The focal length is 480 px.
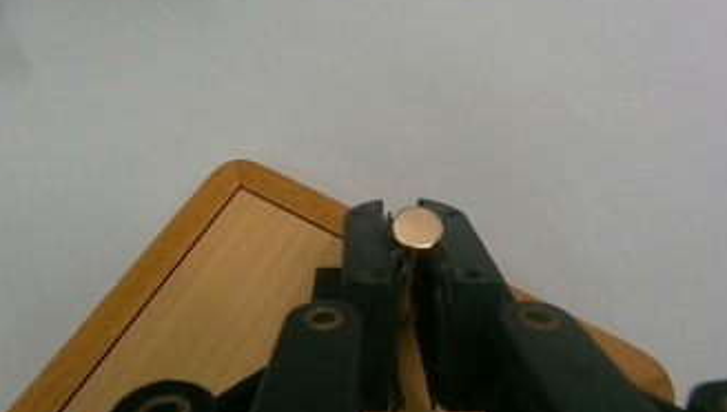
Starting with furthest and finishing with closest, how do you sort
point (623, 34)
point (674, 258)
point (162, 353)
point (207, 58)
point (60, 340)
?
point (623, 34)
point (207, 58)
point (674, 258)
point (60, 340)
point (162, 353)

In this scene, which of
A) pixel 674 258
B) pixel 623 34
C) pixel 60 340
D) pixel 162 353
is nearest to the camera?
pixel 162 353

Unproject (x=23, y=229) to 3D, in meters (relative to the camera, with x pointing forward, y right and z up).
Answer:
(0.138, -0.098, -0.007)

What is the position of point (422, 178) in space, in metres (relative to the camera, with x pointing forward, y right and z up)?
(0.155, 0.019, 0.009)

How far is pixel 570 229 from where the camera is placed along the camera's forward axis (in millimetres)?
148

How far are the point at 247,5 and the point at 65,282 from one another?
4.83 inches

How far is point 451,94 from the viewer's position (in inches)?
6.85

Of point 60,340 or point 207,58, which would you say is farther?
point 207,58

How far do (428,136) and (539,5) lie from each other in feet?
0.29

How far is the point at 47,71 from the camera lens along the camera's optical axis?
0.17m

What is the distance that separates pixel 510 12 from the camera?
7.84 inches

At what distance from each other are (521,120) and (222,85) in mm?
106

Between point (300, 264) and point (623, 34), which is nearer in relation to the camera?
point (300, 264)

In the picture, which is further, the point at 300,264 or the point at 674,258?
the point at 674,258

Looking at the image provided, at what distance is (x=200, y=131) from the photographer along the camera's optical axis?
0.521 ft

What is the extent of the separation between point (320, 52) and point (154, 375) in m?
0.13

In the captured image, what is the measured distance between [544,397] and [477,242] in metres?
0.04

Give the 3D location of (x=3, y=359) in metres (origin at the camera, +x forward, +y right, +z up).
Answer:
(0.119, -0.091, -0.039)

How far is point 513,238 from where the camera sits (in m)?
0.14

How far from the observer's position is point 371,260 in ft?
0.26

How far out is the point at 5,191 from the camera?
0.14 metres

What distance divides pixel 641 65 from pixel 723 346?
0.359ft

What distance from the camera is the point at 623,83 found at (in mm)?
182
